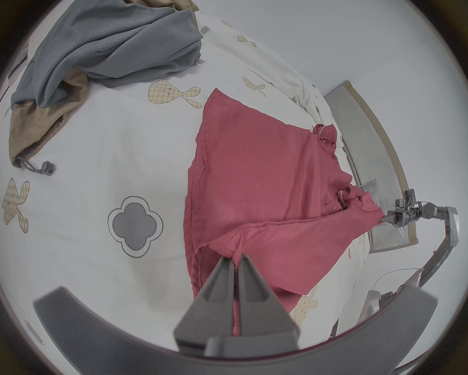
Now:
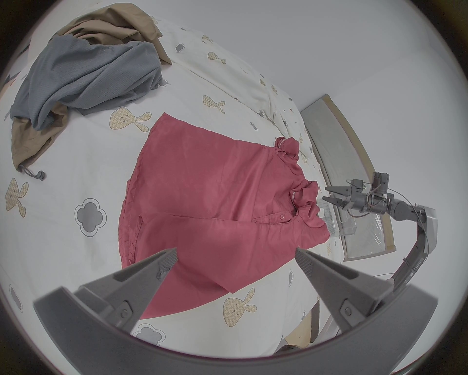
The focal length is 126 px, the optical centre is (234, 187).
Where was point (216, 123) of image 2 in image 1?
[264, 106]
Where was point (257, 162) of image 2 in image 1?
[310, 150]
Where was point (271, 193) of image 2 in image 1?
[324, 182]
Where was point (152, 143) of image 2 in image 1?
[211, 121]
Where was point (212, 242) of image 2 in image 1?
[294, 239]
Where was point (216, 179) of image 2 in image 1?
[282, 166]
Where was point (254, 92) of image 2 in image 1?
[288, 77]
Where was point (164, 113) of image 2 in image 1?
[216, 89]
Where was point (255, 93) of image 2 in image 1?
[288, 77]
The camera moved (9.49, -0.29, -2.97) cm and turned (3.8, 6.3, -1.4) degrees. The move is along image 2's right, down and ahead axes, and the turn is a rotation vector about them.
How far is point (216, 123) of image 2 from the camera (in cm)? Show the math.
In image 1: (264, 106)
Lens distortion: too large to triangulate
Depth ≈ 31.9 cm
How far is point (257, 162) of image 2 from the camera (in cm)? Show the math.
In image 1: (310, 150)
Lens distortion: too large to triangulate
Depth ≈ 32.3 cm
